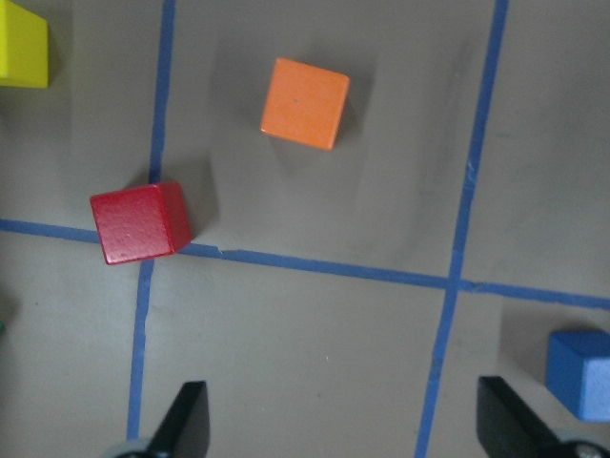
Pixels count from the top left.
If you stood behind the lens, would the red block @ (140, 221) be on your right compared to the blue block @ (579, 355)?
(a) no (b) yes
(a)
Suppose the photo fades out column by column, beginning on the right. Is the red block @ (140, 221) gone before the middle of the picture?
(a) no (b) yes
(a)
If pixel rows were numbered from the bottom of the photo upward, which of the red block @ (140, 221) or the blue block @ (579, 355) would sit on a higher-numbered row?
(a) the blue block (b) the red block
(b)
